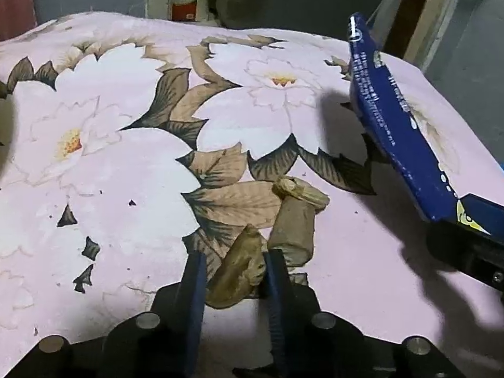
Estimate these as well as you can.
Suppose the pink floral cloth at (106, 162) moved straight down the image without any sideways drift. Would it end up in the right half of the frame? no
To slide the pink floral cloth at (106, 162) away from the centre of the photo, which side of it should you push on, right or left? right
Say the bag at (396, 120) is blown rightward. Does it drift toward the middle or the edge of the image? the edge
